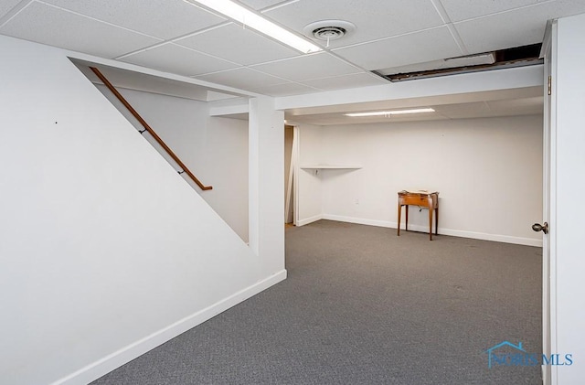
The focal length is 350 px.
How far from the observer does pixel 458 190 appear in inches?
238

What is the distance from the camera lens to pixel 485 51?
2.23 meters

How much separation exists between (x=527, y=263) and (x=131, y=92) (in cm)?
519

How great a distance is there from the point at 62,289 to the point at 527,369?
9.98ft

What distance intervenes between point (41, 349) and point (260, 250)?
80.3 inches

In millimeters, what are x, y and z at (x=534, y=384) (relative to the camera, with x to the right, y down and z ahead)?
(1509, 1198, 2197)

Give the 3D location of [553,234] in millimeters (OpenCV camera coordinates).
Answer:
(1300, 209, 1754)

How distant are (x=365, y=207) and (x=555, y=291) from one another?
5.36 m

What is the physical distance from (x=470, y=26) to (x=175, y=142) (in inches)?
129

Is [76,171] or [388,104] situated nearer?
[76,171]

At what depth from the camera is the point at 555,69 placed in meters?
1.71

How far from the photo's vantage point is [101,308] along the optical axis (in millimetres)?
2350

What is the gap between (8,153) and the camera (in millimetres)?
1923

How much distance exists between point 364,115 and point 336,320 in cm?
350

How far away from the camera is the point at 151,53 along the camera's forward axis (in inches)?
87.2

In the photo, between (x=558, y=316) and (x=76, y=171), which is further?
(x=76, y=171)

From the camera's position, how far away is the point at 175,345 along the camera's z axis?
2.70m

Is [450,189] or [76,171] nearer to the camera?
[76,171]

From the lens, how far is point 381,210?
6.88 metres

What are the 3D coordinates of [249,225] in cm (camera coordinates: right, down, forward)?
(-45, 35, 374)

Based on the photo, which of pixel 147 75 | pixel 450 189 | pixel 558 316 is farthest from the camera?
pixel 450 189

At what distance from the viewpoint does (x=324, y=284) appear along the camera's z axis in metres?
3.89

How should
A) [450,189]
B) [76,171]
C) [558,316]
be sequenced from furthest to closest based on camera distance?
1. [450,189]
2. [76,171]
3. [558,316]
